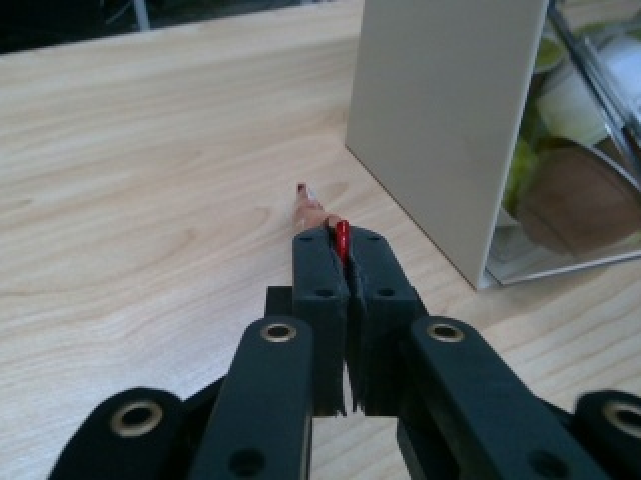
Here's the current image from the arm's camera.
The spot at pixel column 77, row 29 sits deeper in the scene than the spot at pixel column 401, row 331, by 1300 mm.
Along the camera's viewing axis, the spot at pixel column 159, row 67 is 324 mm out.
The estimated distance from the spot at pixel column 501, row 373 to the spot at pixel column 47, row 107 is 322 mm.
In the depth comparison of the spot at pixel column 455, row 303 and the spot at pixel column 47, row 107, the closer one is the spot at pixel column 455, row 303.
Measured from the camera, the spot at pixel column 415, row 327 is 74 mm away.
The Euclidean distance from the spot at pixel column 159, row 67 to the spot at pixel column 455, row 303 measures 273 mm.
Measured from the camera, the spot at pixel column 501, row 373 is 63 mm away.
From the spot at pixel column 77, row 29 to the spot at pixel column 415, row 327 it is 1700 mm.
